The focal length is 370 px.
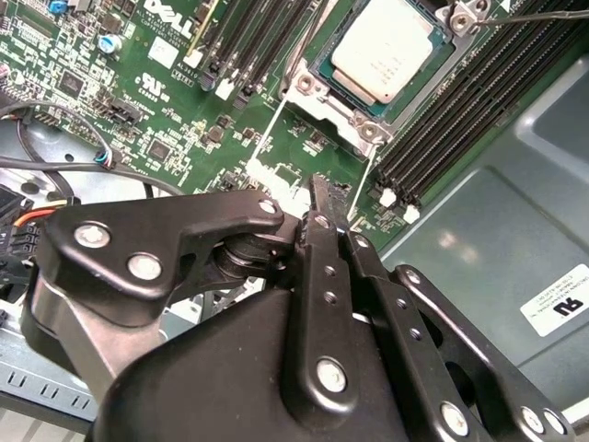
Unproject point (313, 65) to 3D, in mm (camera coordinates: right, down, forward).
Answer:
(11, -83, 195)

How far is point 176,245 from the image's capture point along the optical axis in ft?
0.26

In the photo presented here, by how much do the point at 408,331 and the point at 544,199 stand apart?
0.13 m

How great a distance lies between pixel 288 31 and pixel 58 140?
0.537ft

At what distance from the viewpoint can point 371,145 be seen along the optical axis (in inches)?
8.31

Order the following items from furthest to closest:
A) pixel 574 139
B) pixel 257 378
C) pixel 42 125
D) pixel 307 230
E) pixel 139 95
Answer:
pixel 42 125 > pixel 139 95 > pixel 574 139 > pixel 307 230 > pixel 257 378

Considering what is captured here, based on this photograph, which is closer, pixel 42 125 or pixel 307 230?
pixel 307 230

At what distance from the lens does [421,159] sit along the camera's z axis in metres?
0.23

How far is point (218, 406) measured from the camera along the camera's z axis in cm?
5.6

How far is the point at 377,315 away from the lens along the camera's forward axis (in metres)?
0.09

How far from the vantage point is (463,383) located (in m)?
0.10

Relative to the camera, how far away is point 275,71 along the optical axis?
201 millimetres

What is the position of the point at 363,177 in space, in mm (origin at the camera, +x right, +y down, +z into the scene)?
(45, -27, 233)

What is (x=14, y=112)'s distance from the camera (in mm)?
208

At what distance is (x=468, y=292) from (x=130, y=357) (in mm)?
167

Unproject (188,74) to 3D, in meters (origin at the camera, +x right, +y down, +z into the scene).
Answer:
(-0.059, -0.081, 0.202)

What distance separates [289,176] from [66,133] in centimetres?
14.6

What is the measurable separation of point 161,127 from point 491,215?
0.20m

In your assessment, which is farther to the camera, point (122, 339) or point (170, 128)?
point (170, 128)

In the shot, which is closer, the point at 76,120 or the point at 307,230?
the point at 307,230

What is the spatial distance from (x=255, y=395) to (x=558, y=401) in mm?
121

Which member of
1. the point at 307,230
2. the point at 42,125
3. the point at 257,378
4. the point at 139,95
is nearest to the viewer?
the point at 257,378

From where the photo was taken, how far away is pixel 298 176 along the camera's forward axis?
0.766 feet
